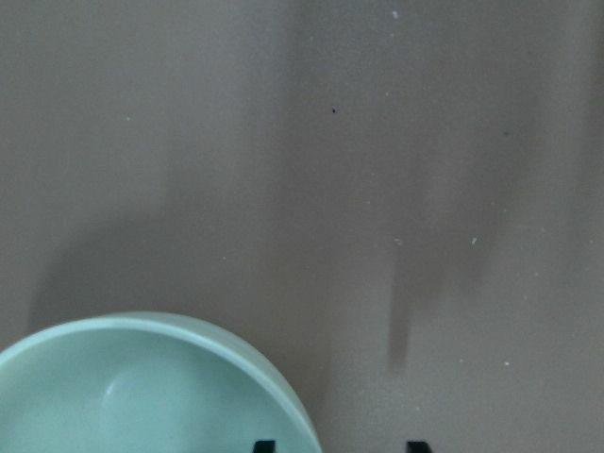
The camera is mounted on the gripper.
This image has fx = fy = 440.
The point at [111, 310] has a depth from the camera of 193 mm.
The camera sees the point at [543, 259] at a depth of 180 mm.
The camera sees the point at [80, 189] at a depth of 187 mm.
The camera is separated from the point at [433, 49] by 172 mm.
By my estimate, the point at [234, 293] is 189 mm from the camera.
The camera sees the point at [524, 341] at a depth of 185 mm.
The point at [433, 49] lies at a distance from the point at [111, 310] of about 174 mm.
